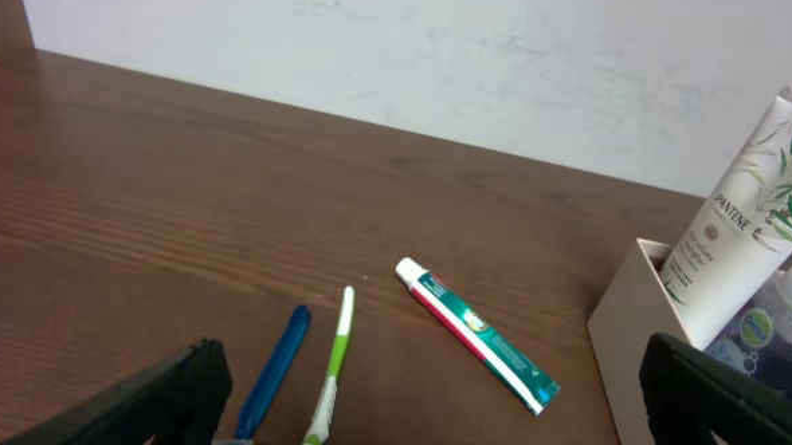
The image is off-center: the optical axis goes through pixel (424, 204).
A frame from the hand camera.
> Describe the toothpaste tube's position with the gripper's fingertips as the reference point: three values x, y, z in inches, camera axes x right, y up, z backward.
(2.7, -3.2, -7.5)
